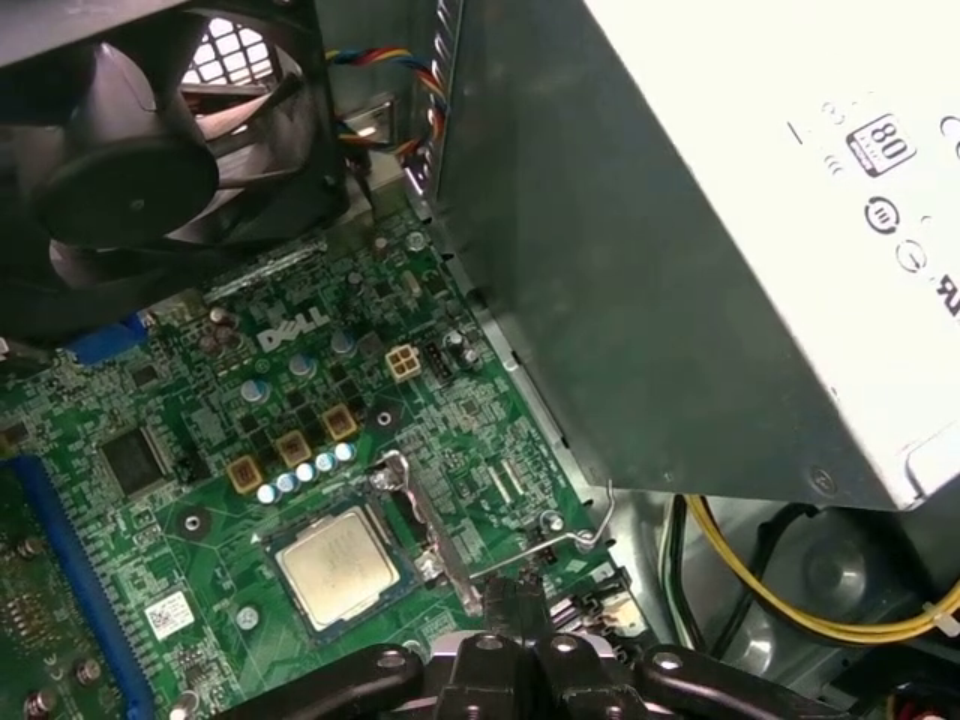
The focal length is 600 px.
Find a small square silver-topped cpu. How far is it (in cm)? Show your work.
Location: (338, 569)
Endpoints: (294, 592), (383, 543)
Span in pixels = √((383 − 294)² + (592 − 543)²) = 102 px
Real span ≈ 3.4 cm
Distance from the camera = focal length × real span ÷ span in pixels = 600 × 3.4 ÷ 102 = 20.0 cm
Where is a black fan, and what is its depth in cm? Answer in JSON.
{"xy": [131, 195], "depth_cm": 12.4}
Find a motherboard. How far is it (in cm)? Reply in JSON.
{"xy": [278, 488], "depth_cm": 21.0}
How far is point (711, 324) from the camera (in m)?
0.11
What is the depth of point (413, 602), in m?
0.21
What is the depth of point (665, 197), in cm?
10.5
